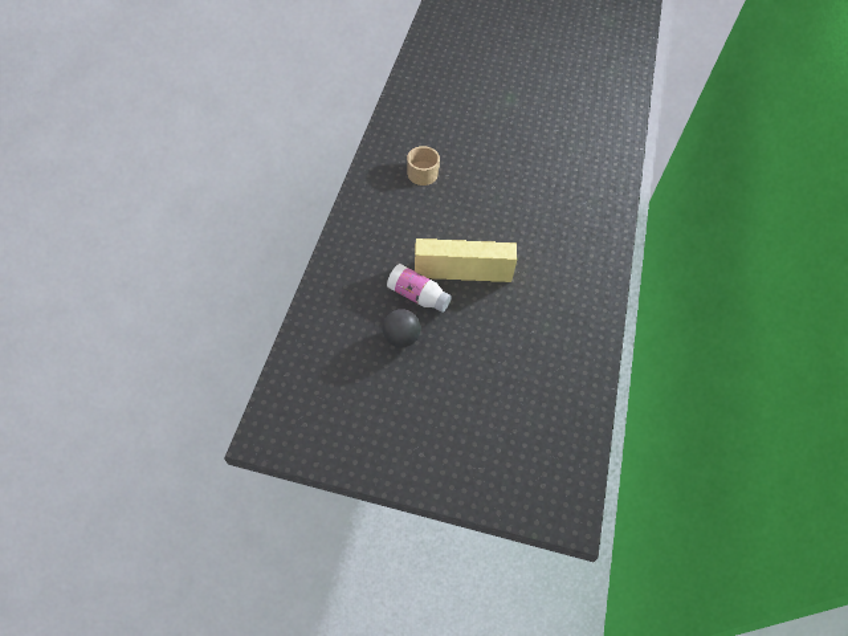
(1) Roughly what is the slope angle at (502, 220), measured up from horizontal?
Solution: approx. 0 degrees
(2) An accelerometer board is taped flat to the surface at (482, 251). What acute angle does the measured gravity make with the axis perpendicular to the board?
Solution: approx. 2 degrees
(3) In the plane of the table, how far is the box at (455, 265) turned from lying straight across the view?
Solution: approx. 2 degrees
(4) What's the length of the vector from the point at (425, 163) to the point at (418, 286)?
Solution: approx. 12 inches
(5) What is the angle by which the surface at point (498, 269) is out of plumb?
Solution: approx. 0 degrees
